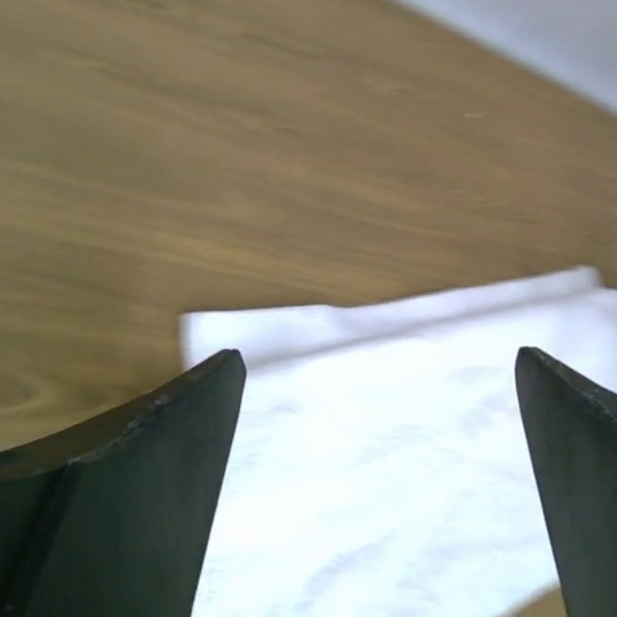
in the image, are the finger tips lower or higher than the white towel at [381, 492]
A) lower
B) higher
B
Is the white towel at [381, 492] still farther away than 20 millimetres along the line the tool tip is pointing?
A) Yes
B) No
A
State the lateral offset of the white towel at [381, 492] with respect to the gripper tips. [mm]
3 millimetres to the right
